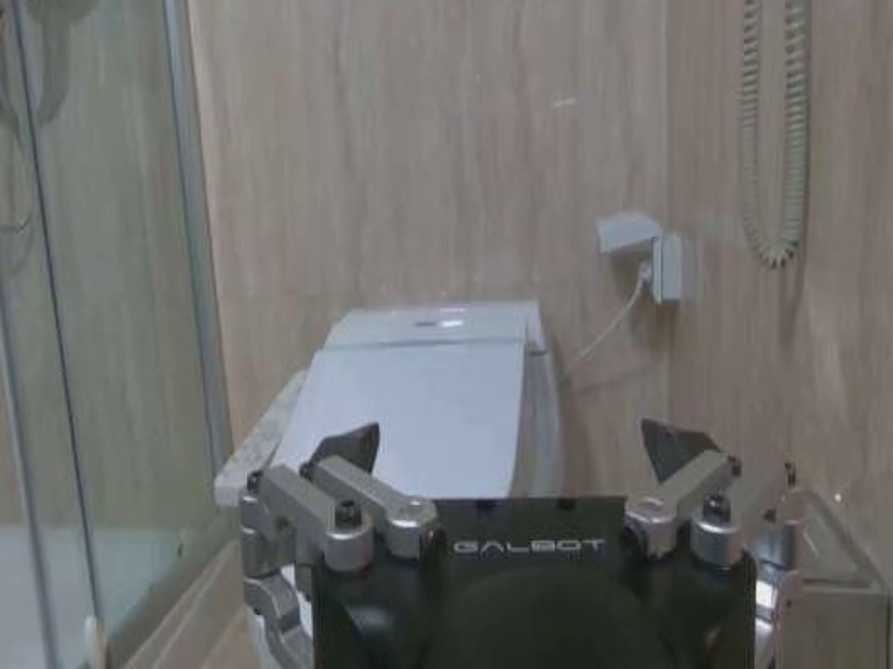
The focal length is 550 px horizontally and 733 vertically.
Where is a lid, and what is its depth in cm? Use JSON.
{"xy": [437, 418], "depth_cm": 84.0}
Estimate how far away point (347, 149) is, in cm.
124.5
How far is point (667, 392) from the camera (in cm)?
122.6
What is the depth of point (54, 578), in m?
0.956
